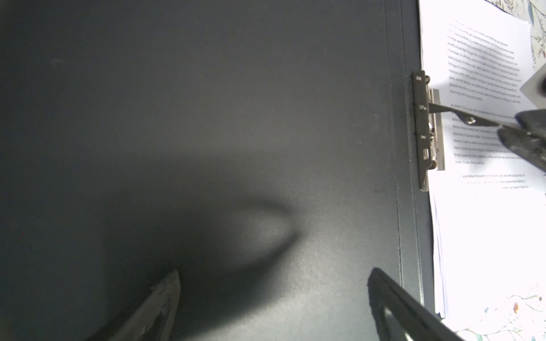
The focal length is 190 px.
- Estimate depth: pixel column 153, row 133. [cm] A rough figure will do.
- It's 9 centimetres away.
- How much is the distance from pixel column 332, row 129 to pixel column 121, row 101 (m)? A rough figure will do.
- Around 0.12 metres.
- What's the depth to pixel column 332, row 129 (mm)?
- Pixel column 332, row 129 sits about 132 millimetres away.
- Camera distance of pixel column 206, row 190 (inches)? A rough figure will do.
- Roughly 4 inches from the viewpoint.
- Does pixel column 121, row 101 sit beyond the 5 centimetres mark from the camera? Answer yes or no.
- yes
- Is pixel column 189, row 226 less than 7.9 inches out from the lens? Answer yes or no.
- yes
